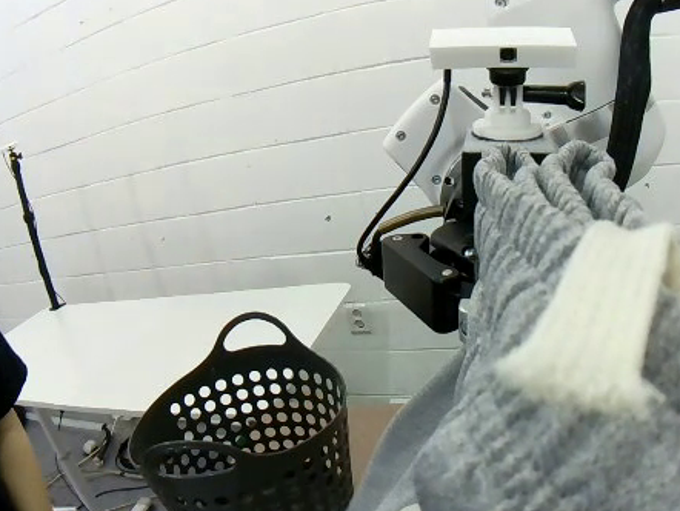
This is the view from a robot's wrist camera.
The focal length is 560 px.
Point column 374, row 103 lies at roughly one hundred seventy centimetres from the camera.
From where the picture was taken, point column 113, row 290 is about two hundred twenty-five centimetres away.
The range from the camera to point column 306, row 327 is one hundred twenty-three centimetres.
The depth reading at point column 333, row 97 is one hundred seventy-three centimetres.
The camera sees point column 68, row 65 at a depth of one hundred ninety-seven centimetres.
